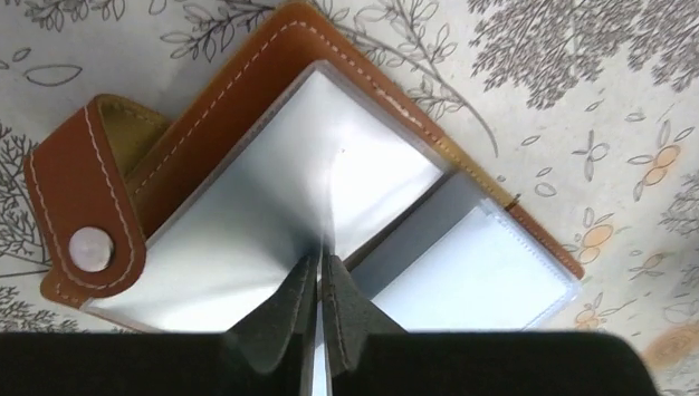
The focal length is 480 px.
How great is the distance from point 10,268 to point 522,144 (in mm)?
150

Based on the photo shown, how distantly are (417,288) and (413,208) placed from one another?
0.025 m

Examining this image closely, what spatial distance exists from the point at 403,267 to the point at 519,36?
71 millimetres

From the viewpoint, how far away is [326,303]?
9.9cm

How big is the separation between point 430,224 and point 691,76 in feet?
0.320

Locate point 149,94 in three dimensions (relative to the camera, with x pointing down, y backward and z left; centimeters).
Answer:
(-2.4, -10.8, 4.6)

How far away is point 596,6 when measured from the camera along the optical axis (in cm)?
13.1

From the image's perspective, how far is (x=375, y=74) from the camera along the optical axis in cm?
12.0

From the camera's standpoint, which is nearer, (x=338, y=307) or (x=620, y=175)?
(x=338, y=307)

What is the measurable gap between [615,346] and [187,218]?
10.4cm

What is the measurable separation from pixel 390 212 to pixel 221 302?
55 mm

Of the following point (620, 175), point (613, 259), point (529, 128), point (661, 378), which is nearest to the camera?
point (529, 128)

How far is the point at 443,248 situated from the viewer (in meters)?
0.142

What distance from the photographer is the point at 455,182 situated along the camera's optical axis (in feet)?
0.458

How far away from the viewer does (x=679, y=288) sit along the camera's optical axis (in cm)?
23.1

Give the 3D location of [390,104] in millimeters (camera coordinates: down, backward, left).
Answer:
(-24, -123, -10)

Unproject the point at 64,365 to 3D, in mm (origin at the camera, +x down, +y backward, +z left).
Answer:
(11, -31, 19)

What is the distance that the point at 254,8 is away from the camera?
0.105 meters

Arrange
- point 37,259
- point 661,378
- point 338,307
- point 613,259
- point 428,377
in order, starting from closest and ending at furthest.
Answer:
point 428,377 → point 338,307 → point 37,259 → point 613,259 → point 661,378

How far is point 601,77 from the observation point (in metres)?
0.145

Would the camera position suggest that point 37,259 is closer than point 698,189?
Yes

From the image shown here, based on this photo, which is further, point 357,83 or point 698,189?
point 698,189

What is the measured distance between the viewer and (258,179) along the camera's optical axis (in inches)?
4.73
